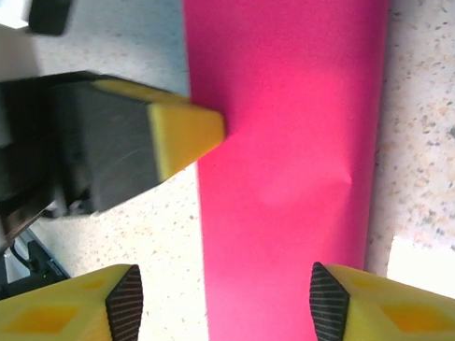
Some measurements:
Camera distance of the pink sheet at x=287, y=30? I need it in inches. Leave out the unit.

6

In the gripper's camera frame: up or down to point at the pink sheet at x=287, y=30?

up

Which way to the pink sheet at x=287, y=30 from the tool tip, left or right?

right

